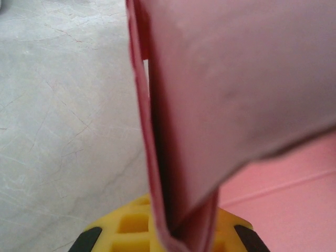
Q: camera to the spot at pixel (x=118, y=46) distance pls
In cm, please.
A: 16 cm
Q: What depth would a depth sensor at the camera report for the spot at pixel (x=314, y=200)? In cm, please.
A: 12 cm
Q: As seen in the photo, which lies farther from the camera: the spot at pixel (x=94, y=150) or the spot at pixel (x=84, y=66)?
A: the spot at pixel (x=84, y=66)
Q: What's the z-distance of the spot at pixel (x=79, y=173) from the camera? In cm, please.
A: 12 cm
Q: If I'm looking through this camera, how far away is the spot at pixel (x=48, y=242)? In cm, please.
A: 11 cm
